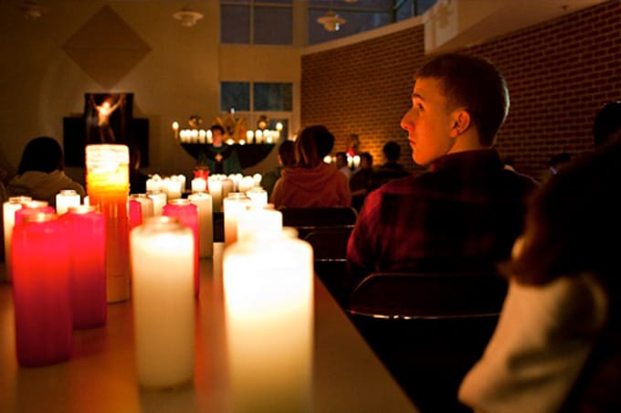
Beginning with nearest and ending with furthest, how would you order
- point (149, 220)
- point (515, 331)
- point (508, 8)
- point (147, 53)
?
point (515, 331)
point (149, 220)
point (508, 8)
point (147, 53)

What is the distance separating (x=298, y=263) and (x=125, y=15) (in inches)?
479

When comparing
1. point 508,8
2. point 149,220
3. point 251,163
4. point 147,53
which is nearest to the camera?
point 149,220

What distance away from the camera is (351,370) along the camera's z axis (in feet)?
2.83

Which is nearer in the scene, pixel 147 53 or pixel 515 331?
pixel 515 331

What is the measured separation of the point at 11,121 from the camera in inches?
440

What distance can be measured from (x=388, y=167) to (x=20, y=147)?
8558 millimetres

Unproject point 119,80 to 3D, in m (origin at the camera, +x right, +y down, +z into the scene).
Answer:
(-3.84, -2.52, 11.59)

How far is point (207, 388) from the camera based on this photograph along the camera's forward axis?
0.81 meters

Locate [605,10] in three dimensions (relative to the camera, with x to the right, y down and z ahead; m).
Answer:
(3.08, -2.04, 6.02)

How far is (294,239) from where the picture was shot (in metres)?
0.70

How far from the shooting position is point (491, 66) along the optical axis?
1668 millimetres

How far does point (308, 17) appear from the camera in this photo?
12.3 metres

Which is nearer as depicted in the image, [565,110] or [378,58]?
[565,110]

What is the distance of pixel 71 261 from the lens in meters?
1.08

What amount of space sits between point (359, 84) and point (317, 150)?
7.76 meters

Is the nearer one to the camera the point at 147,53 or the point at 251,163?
the point at 251,163

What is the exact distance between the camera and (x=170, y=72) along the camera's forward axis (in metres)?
11.8

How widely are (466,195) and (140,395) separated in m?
0.98

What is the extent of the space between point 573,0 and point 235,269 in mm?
6409

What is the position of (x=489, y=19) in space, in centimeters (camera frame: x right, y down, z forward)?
(207, -217, 671)

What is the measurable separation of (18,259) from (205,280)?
2.09ft

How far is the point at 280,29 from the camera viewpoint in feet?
40.3
